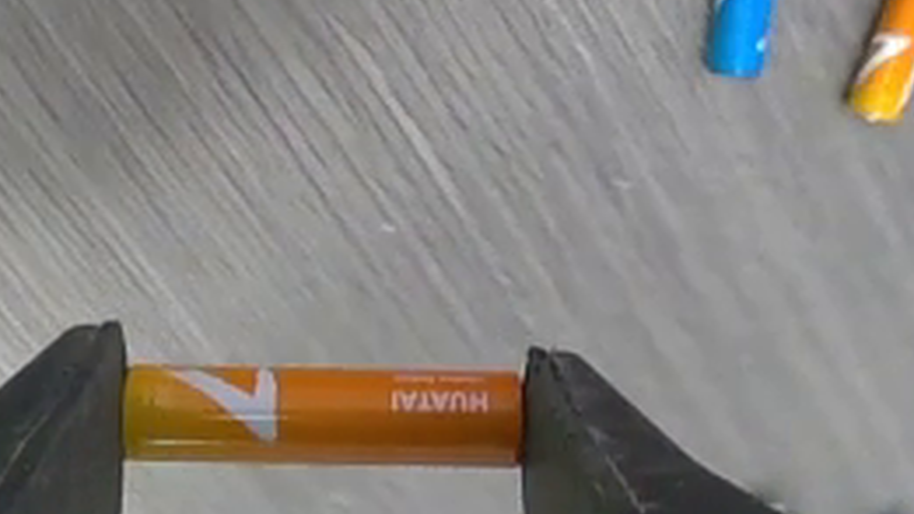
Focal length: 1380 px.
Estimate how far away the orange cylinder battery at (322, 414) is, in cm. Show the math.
Actual size ≈ 1.0 cm
Edge pixels: (321, 464), (323, 369)
Apparent size = √((323 - 321)² + (464 - 369)²) = 95 px
Distance from the camera = focal length × actual size / apparent size = 1380 × 1.0 / 95 = 14.5 cm
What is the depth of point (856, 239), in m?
0.287
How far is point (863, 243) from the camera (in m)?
0.288
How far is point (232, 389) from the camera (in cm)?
14.4
